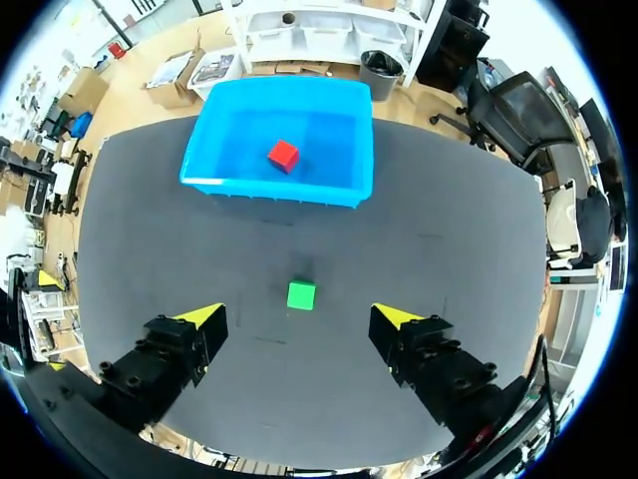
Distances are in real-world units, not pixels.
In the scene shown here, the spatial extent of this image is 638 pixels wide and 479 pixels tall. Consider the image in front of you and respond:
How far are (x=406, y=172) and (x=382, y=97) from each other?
3.616 ft

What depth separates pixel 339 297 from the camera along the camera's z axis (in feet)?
0.852

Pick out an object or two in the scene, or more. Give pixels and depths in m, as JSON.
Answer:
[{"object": "red cube", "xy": [284, 154], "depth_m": 0.253}, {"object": "box", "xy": [368, 140], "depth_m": 0.209}, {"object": "green cube", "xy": [301, 293], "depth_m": 0.235}]

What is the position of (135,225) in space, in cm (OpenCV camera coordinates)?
(-30.5, -1.4, 28.3)

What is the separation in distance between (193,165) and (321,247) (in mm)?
200

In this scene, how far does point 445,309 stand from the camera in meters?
0.248

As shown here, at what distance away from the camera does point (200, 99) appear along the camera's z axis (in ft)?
3.668

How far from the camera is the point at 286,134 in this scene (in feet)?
0.950

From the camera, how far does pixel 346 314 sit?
0.841 ft

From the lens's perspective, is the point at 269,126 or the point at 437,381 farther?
the point at 269,126

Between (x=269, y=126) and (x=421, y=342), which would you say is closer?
(x=421, y=342)

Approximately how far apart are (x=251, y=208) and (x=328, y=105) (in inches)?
7.50

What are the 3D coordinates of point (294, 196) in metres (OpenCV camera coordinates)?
(-0.015, -0.044, 0.251)

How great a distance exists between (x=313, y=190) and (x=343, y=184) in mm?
85

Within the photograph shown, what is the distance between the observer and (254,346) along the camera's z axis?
0.256 meters

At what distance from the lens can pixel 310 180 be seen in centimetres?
28.0

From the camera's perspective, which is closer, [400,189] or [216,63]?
[400,189]

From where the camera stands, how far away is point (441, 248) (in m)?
0.260
